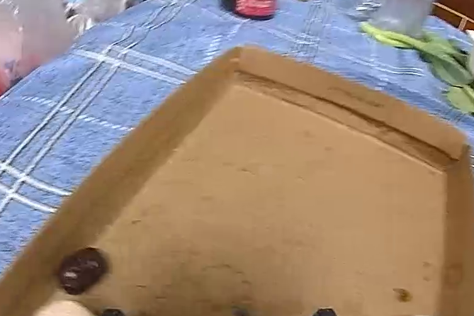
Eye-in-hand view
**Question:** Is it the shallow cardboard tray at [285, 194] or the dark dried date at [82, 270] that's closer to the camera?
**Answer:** The dark dried date.

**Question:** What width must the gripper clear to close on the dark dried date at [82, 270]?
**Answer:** About 1.9 cm.

